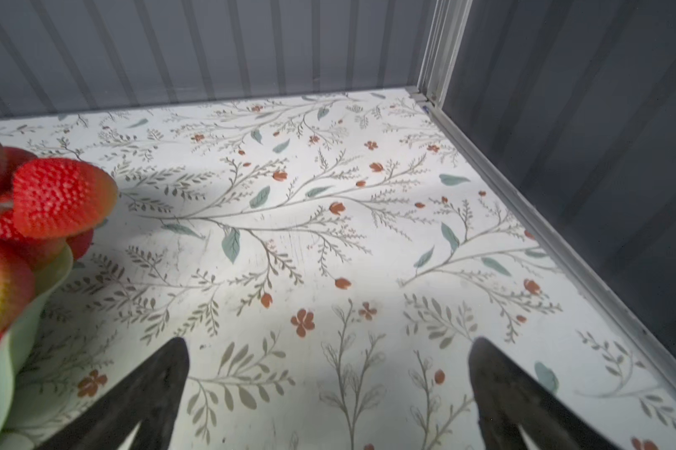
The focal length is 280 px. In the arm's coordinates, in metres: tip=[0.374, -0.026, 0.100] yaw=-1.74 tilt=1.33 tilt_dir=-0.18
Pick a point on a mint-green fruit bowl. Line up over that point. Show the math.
Mint-green fruit bowl: pixel (6, 355)
Spot straight below the gripper: (322, 426)
Offset right in the image ≈ -0.132 m
Offset up in the image ≈ 0.010 m
Image right, in the arm's axes = (cos(yaw), sin(yaw)) = (cos(-1.74), sin(-1.74)) = (-0.168, -0.986)
Image up, in the arm's axes = (-sin(yaw), cos(yaw)) = (0.986, -0.168)
Move = offset right · image right + offset up · image up = -0.132 · (-0.168, -0.986) + 0.010 · (0.986, -0.168) = (0.032, 0.128) m
New position = tip + move = (0.374, -0.026) + (0.032, 0.128) = (0.406, 0.102) m
Distance to move = √(0.032² + 0.128²) = 0.132 m
Lined up before the move (within 0.02 m)? 0.132 ≥ 0.02, so no
